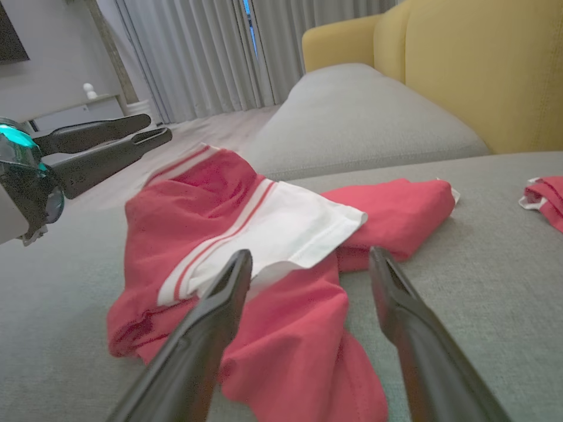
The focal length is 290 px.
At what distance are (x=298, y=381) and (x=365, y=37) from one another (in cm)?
278.7

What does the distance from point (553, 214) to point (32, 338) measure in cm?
44.8

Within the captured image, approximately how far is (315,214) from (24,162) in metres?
0.196

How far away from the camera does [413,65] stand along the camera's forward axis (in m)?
1.224

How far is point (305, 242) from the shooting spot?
7.75 inches

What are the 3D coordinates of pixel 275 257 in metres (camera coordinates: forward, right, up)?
(0.186, -0.004, -0.030)

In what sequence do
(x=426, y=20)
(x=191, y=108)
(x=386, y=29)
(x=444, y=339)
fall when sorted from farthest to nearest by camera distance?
1. (x=191, y=108)
2. (x=386, y=29)
3. (x=426, y=20)
4. (x=444, y=339)

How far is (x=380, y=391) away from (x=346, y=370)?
0.021 m

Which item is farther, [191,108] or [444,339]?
[191,108]

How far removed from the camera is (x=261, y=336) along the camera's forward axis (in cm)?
15.7

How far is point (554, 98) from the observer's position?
0.431 meters

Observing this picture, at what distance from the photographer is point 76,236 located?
402 mm

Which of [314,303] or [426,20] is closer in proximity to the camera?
[314,303]

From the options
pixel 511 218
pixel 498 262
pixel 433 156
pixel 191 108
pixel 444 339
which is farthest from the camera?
pixel 191 108

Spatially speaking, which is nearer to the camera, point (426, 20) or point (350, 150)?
point (350, 150)

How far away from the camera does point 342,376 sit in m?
0.139

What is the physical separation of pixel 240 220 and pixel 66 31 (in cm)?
354.7

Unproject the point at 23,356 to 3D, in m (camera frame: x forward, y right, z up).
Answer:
(0.226, -0.203, -0.114)

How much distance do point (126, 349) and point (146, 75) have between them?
13.984ft

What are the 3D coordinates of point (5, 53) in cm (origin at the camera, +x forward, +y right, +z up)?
(217.2, -194.8, 111.7)

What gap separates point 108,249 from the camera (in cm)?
34.4

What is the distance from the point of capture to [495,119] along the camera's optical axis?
1.802 feet

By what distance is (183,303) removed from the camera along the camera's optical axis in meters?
0.185
